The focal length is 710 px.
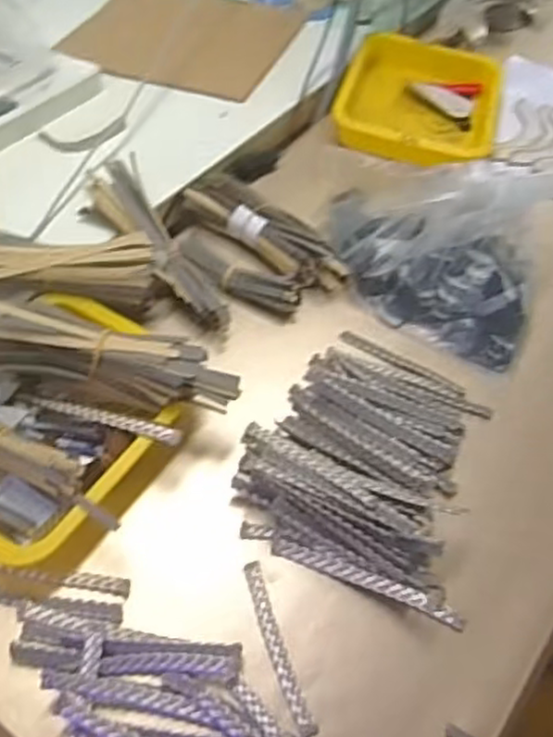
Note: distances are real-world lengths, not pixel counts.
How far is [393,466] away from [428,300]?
7.80 inches

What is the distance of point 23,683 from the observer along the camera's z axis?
484mm

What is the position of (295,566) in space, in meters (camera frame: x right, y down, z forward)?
(0.015, 0.162, 0.565)

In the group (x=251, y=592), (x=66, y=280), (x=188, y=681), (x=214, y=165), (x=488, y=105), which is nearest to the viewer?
(x=188, y=681)

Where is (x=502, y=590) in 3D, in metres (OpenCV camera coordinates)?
(0.180, 0.180, 0.573)

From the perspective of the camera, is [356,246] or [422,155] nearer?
[356,246]

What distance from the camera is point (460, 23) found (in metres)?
1.102

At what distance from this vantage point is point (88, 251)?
0.692 metres

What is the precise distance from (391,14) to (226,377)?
740 mm

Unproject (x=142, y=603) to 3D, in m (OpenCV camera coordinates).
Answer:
(-0.106, 0.186, 0.532)

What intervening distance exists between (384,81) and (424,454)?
0.614 m

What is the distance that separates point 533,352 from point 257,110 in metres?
0.454

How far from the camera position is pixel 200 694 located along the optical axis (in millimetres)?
481

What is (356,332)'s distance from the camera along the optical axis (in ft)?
2.464

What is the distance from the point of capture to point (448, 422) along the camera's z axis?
66.4 centimetres

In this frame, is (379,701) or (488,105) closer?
(379,701)

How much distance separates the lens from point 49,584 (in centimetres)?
52.8

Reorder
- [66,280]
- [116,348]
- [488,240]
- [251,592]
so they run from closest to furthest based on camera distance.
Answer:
[251,592] < [116,348] < [66,280] < [488,240]

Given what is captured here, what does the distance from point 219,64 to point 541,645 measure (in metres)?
0.788

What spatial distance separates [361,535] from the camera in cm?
55.2

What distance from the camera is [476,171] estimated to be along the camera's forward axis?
75.0 centimetres

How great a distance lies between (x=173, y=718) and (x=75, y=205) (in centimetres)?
53.8
